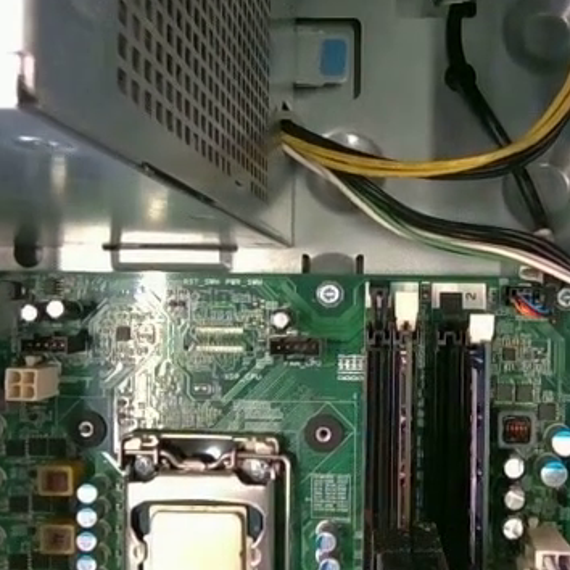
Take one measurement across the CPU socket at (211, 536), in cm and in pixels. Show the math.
Actual span ≈ 4.8 cm
Opposite edges: (127, 539), (284, 535)
Apparent span = √((284 − 127)² + (539 − 535)²) = 157 px
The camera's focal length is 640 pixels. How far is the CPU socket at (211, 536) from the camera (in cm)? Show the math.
Distance = focal length × actual span ÷ apparent span = 640 × 4.8 ÷ 157 = 19.6 cm
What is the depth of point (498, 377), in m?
0.195
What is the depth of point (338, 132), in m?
0.207
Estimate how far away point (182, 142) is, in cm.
10.0
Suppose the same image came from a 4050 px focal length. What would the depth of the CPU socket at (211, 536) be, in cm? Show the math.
Distance = focal length × actual span ÷ apparent span = 4050 × 4.8 ÷ 157 = 123.8 cm
